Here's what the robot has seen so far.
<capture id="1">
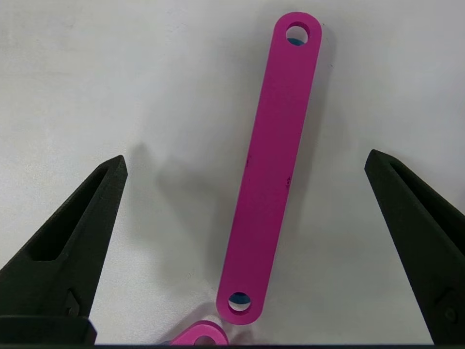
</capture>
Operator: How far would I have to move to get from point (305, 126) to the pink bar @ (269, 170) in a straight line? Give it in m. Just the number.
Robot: 0.031
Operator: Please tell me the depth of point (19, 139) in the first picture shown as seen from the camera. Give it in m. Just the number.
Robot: 0.143
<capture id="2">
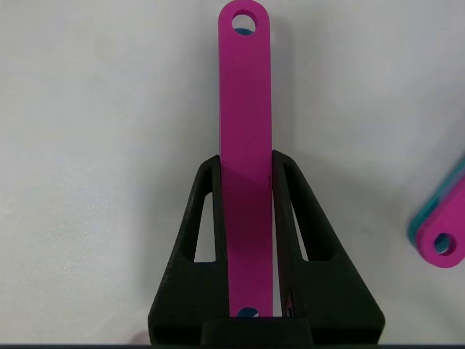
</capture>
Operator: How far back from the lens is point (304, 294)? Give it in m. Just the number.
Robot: 0.075
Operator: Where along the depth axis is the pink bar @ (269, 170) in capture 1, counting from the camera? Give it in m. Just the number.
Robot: 0.127
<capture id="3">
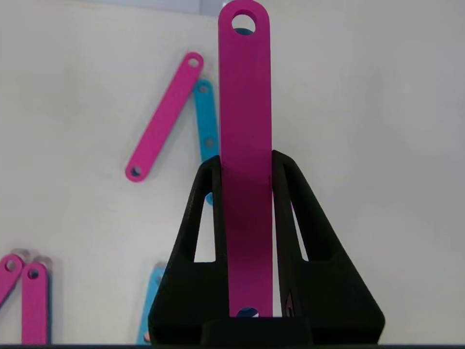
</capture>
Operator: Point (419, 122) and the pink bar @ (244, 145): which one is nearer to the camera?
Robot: pink bar @ (244, 145)
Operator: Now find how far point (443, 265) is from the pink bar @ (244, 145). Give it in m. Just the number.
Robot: 0.295
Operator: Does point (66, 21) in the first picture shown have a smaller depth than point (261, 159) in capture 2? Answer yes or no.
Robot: No.
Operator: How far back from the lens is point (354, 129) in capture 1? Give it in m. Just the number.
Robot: 0.142
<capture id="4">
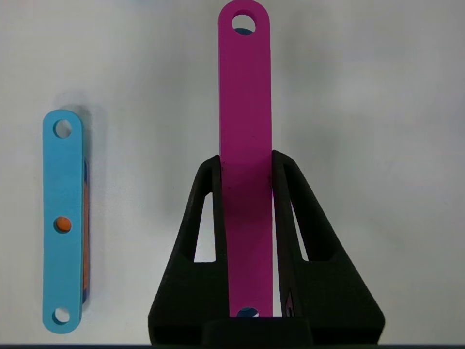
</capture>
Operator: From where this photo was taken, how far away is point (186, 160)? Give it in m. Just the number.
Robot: 0.174
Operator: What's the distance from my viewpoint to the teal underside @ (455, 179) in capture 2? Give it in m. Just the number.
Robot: 0.134
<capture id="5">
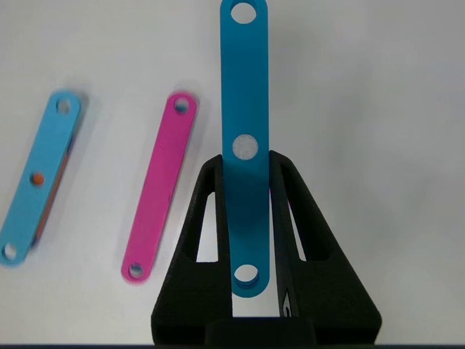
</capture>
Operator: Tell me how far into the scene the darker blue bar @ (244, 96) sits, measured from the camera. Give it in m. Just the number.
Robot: 0.124
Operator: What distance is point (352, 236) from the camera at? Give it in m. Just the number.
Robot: 0.227
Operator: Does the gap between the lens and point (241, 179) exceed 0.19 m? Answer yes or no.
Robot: No.
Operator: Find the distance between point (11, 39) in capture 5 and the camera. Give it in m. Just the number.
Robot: 0.203
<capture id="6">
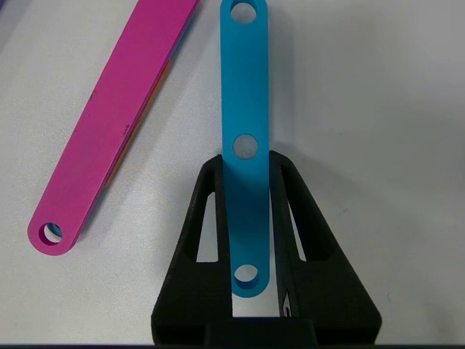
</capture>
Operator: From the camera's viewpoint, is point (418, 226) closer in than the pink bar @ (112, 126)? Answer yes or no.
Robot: No.
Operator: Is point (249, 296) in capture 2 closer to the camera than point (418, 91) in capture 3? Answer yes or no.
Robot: Yes.
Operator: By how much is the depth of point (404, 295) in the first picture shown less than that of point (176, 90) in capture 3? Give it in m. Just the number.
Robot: 0.148
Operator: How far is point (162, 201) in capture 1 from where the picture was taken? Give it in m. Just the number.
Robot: 0.142
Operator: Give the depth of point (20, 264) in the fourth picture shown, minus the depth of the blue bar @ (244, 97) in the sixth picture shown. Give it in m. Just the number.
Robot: 0.053
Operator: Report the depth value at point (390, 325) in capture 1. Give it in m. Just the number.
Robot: 0.141
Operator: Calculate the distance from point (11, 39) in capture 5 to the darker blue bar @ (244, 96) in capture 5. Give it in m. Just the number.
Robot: 0.180
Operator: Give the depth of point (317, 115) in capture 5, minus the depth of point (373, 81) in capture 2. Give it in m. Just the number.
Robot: 0.083
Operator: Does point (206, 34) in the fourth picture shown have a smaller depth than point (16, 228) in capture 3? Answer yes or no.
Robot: Yes.
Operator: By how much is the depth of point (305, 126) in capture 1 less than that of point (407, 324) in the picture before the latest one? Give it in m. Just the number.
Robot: 0.089
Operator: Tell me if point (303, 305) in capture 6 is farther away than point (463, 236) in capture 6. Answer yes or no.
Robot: No.
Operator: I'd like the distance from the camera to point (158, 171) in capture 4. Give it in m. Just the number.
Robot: 0.174
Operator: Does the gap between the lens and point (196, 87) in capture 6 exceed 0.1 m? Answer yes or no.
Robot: Yes.
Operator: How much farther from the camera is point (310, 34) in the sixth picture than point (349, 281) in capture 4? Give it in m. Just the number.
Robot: 0.055
